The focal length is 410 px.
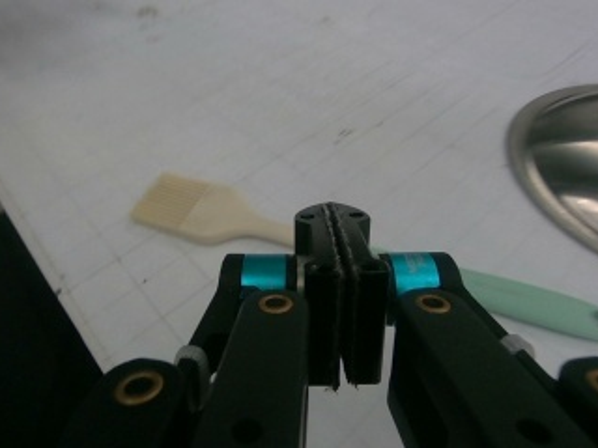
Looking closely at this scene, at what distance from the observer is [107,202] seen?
20.0cm

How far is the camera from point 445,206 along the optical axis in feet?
0.629

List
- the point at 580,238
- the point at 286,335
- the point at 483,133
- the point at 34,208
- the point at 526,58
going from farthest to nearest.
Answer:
the point at 526,58 → the point at 483,133 → the point at 34,208 → the point at 580,238 → the point at 286,335

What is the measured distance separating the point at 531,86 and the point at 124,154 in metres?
0.247

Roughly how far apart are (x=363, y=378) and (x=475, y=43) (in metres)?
0.287

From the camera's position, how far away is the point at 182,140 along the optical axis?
0.752ft

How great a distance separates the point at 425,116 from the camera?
23.7 centimetres

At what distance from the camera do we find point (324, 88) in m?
0.259

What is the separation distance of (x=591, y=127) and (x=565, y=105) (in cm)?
2.4

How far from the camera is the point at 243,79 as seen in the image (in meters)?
0.270

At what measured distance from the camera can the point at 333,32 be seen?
1.016 feet

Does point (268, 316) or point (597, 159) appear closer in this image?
point (268, 316)

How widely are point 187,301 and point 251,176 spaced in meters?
0.075

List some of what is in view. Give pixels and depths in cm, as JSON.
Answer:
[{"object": "brush", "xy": [217, 219], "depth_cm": 19.0}]

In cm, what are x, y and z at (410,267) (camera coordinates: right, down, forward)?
(2.3, 0.9, 8.4)

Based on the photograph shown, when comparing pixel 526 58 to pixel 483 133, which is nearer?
pixel 483 133

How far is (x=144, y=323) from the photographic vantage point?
157mm

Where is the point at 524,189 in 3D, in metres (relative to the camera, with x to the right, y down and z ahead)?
(0.108, -0.017, 0.197)
